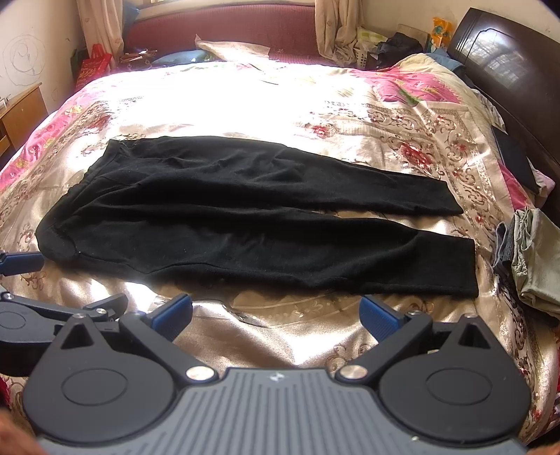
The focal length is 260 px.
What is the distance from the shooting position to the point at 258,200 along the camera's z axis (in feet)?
1.424

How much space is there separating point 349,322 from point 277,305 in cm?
9.7

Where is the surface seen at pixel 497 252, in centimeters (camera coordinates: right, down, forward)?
(43.7, 3.3, 38.2)

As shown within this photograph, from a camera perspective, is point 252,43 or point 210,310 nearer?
point 210,310

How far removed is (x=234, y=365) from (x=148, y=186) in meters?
0.336

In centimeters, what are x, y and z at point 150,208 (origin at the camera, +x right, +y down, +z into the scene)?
(-21.9, -4.8, 40.7)

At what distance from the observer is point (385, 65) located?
1.118 metres

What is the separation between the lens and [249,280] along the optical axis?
0.343m

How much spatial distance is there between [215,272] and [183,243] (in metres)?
0.088

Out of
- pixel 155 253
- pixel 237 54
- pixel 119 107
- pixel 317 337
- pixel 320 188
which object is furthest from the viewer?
pixel 237 54

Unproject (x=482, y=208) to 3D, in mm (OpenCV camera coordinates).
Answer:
(464, -63, 453)

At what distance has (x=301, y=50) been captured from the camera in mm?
1593

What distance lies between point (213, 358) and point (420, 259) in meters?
0.340

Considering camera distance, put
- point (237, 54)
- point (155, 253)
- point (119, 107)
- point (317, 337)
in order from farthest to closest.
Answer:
1. point (237, 54)
2. point (119, 107)
3. point (155, 253)
4. point (317, 337)

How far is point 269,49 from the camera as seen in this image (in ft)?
5.142

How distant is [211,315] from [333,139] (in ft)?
1.604

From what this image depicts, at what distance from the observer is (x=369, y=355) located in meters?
0.063

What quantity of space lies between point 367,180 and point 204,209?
326 mm

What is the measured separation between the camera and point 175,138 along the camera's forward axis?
21.06 inches

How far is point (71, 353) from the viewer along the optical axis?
0.163ft

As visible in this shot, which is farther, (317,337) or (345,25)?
(345,25)

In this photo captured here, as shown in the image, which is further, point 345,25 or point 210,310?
point 345,25

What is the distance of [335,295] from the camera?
344 mm
